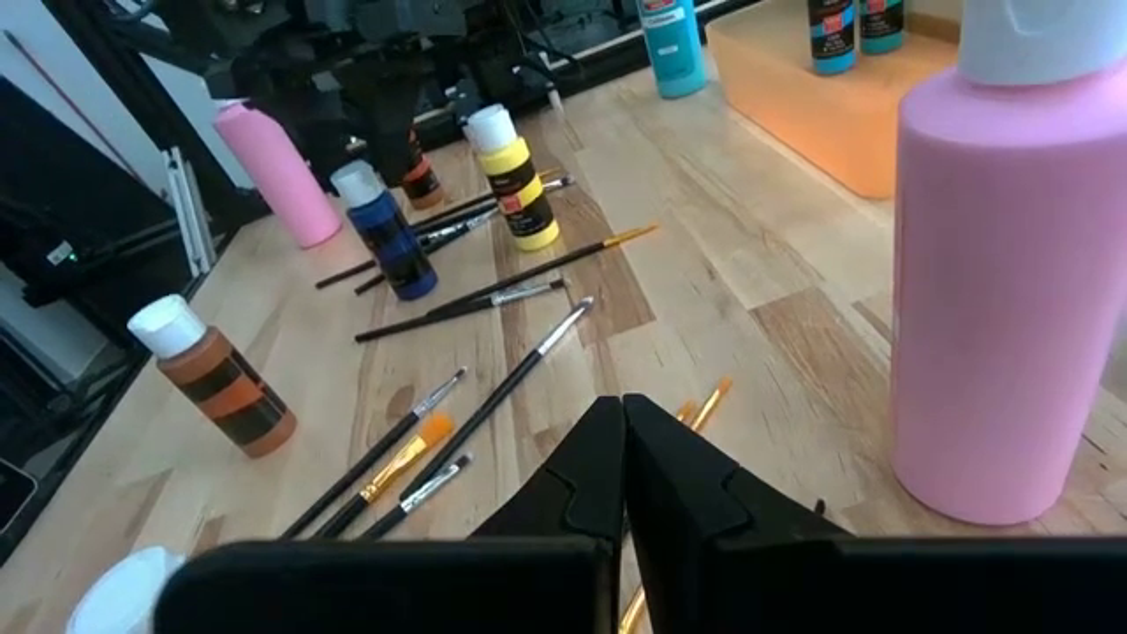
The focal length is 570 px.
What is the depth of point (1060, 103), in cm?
11.2
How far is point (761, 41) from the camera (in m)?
0.504
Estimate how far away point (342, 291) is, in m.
0.468
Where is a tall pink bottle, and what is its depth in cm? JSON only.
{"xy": [1011, 191], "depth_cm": 11.8}
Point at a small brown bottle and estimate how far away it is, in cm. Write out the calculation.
Location: (201, 361)
Endpoints: (146, 307), (281, 442)
Span in the image = sqrt((281 - 146)**2 + (442 - 307)**2) = 191 px
Physical span ~ 10.2 cm
Depth = focal length * physical span / span in the image = 570 * 10.2 / 191 = 30.4 cm
